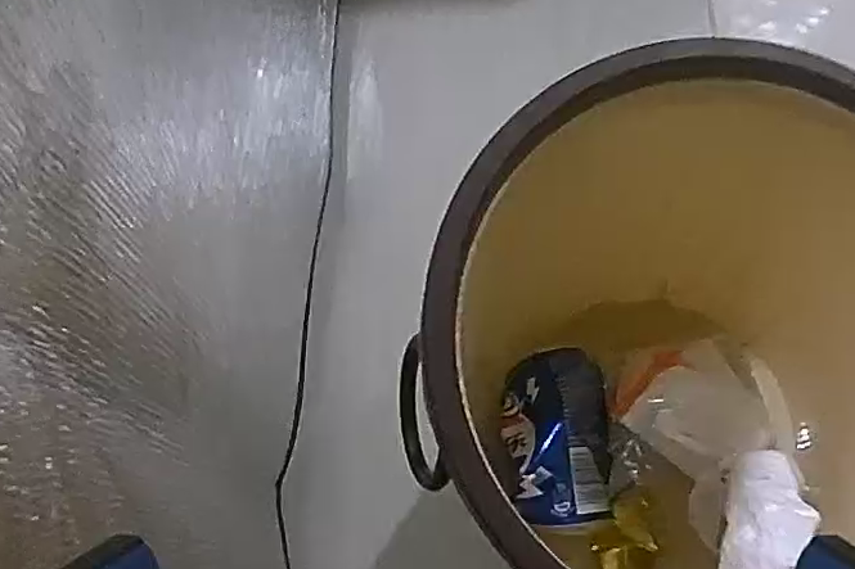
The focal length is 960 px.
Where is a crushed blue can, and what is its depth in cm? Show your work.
Location: (553, 419)
Opposite edges: (547, 350), (565, 523)
Span in the image = √((565 − 547)² + (523 − 350)²) = 174 px
Real span ≈ 9.9 cm
Distance from the camera = focal length × real span / span in the image = 960 × 9.9 / 174 = 54.6 cm
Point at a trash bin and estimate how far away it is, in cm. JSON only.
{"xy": [752, 188], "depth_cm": 45.3}
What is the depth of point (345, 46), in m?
0.68
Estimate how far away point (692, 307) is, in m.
0.61
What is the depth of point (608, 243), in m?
0.51
